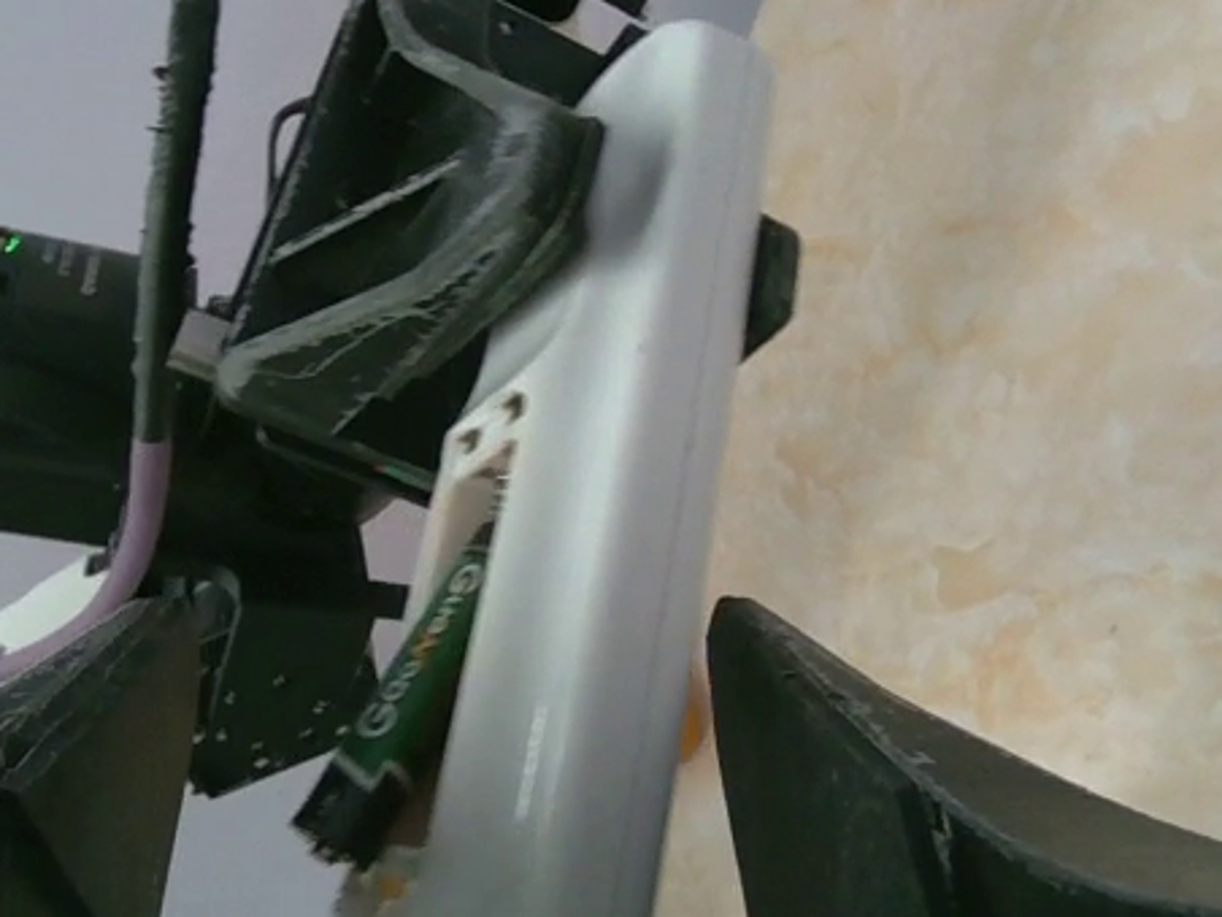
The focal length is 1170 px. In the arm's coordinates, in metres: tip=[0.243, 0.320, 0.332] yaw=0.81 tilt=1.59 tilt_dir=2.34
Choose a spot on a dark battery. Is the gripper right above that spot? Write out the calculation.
Dark battery: pixel (393, 742)
Going straight down, the gripper lands at: (445, 620)
Gap right in the picture ≈ 0.006 m (measured in the arm's xy plane; from this camera angle, the point appears left of the landing spot)
Gap up in the picture ≈ -0.023 m
Picture right, in the arm's axes = (cos(yaw), sin(yaw)) = (cos(0.81), sin(0.81)) = (0.689, 0.724)
Picture up, in the arm's axes = (-sin(yaw), cos(yaw)) = (-0.724, 0.689)
Move = gap right * picture right + gap up * picture up = 0.006 * (0.689, 0.724) + (-0.023) * (-0.724, 0.689) = (0.021, -0.012) m
Goal = tip + move = (0.243, 0.320) + (0.021, -0.012) = (0.264, 0.308) m
Length of the move = sqrt(0.021^2 + (-0.012)^2) = 0.024 m
Lined up (within 0.02 m)? 0.024 >= 0.02, so no
